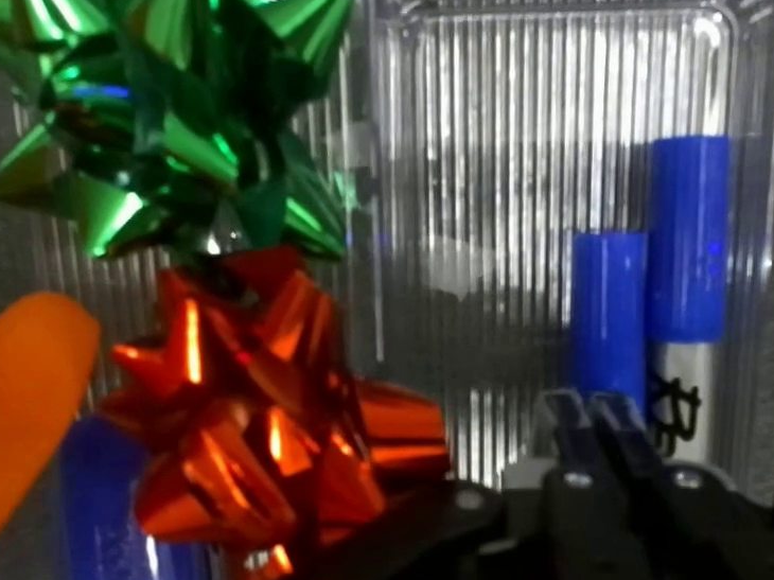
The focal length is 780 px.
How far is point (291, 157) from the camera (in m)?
0.13
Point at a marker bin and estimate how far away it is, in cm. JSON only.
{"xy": [503, 118], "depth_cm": 18.0}
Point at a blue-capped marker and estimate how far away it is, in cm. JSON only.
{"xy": [608, 299], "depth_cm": 17.0}
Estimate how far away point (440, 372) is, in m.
0.19
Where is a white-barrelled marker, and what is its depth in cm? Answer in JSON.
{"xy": [689, 235], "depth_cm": 16.7}
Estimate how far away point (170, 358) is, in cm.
12.0
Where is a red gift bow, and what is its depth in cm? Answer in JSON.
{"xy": [259, 404], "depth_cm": 12.0}
